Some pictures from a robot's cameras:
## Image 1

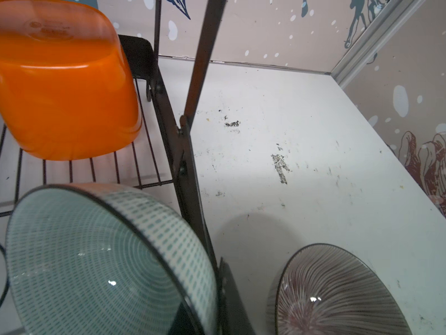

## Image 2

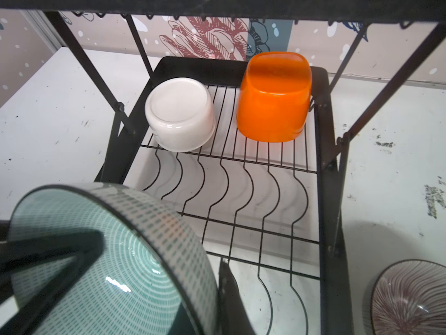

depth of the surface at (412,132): 330 mm
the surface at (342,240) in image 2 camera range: 191 mm
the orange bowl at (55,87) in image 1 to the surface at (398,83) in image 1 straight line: 607 mm
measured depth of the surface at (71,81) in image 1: 119 mm
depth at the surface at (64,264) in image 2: 103 mm
